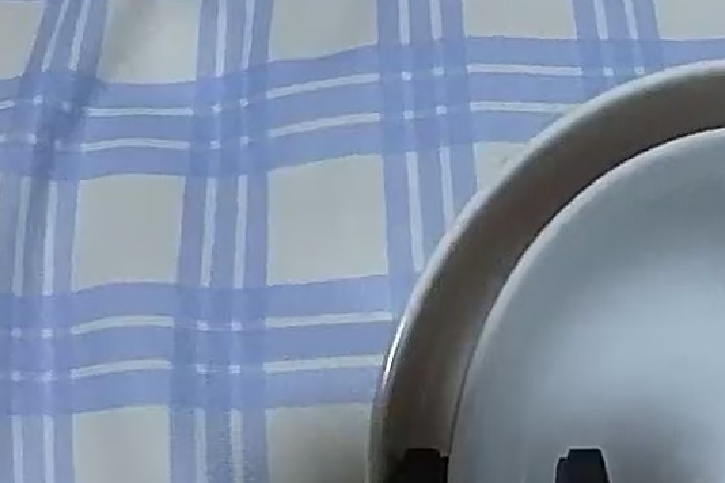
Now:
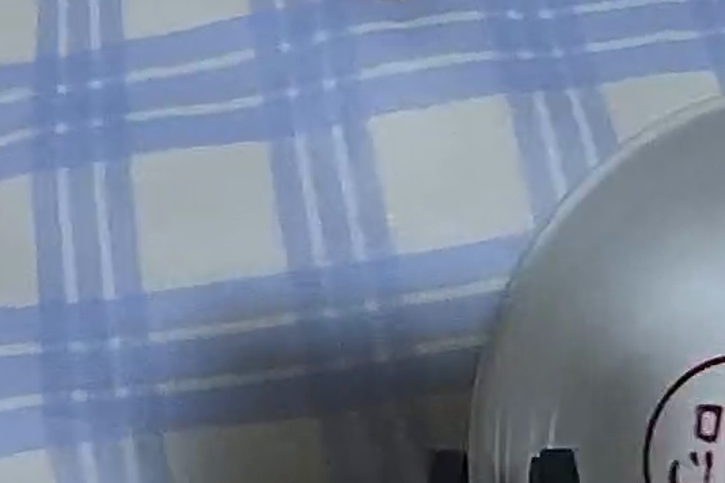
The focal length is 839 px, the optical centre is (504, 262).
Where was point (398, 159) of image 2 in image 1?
out of view
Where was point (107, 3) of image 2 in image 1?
out of view
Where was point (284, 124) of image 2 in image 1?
out of view
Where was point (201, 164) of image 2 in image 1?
out of view
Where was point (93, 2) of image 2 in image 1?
out of view
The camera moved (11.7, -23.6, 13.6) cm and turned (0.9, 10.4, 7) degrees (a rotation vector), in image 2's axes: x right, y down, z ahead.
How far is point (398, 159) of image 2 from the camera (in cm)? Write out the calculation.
Same point in image 1: out of view, so can't triangulate
Depth by eye ≈ 16.7 cm
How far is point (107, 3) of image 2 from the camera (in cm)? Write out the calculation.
Same point in image 1: out of view, so can't triangulate
Depth by eye ≈ 16.6 cm
